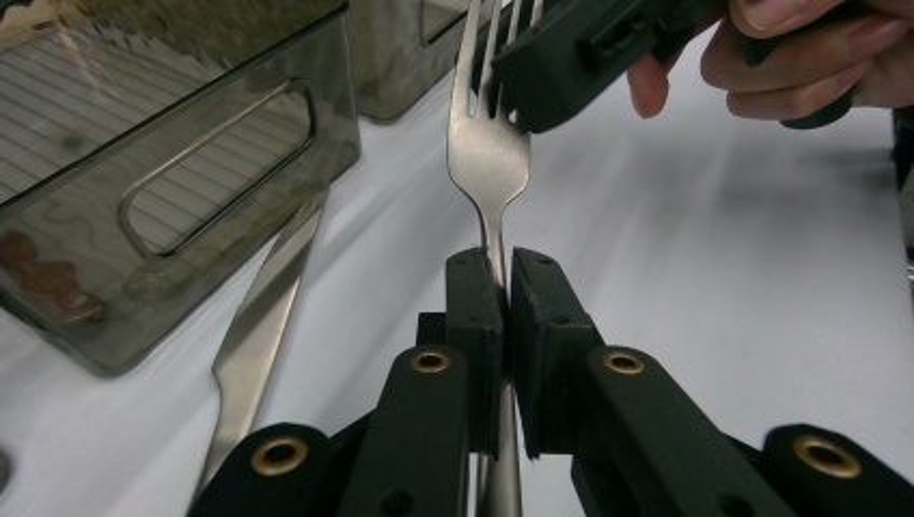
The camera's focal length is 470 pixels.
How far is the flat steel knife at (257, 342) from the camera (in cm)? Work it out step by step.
True size ≈ 2.0 cm
Endpoints: (228, 332), (277, 349)
Size in the image = √((277 - 228)² + (349 - 332)²) = 52 px
Distance = focal length × true size / size in the image = 470 × 2.0 / 52 = 18.1 cm
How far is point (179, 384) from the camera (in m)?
0.16
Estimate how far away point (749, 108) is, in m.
0.19
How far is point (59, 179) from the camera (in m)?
0.12
